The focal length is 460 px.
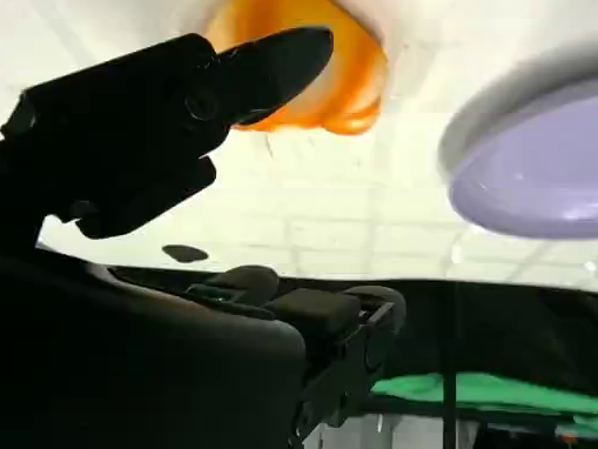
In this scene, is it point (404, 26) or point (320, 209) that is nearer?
point (404, 26)

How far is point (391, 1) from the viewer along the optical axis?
0.672 feet

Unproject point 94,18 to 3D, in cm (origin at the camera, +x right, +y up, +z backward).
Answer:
(-10.1, 10.2, -23.0)

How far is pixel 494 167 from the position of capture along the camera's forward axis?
1.020 ft

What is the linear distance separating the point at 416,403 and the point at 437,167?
2.755 ft

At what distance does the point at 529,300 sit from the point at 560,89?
0.752 m

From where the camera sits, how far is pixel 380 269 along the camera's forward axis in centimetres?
55.1

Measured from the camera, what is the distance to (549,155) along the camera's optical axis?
0.298 m

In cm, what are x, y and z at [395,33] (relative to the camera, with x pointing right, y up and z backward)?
(4.6, 9.2, -22.1)

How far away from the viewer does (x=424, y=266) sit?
52.5cm

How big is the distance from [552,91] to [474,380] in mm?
719

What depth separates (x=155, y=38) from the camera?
239 mm

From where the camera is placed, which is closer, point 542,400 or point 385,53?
point 385,53

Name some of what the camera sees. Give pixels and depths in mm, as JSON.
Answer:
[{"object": "plate", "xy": [596, 155], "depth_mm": 295}]

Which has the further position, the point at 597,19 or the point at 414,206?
the point at 414,206

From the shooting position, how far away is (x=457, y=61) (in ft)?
0.767

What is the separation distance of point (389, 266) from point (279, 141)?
27.0 centimetres

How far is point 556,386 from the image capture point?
811mm
